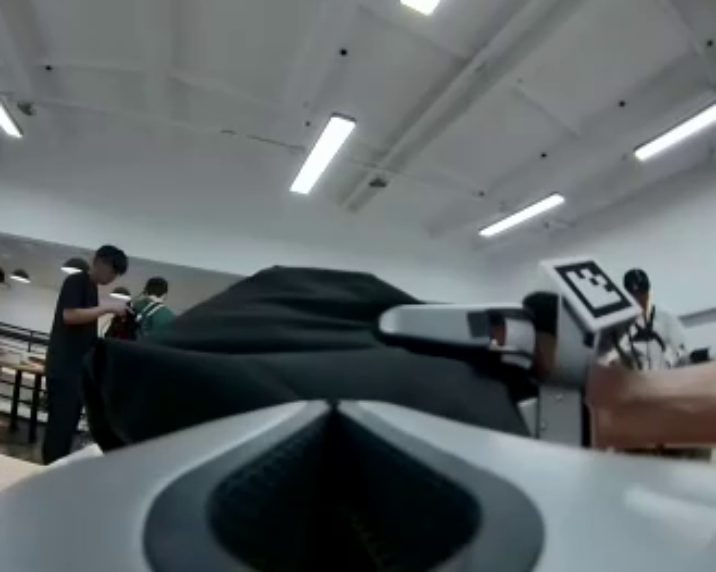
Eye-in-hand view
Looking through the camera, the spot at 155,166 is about 3.6 m away.
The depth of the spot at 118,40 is 2.0 m.
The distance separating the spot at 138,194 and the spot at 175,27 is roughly 2.1 m.
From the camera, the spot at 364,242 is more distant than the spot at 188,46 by 2.4 m.
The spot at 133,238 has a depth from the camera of 3.3 m.
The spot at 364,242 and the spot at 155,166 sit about 3.1 m from each other.
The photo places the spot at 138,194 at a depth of 3.4 m.
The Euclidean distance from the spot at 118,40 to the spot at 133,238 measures 2.2 m.
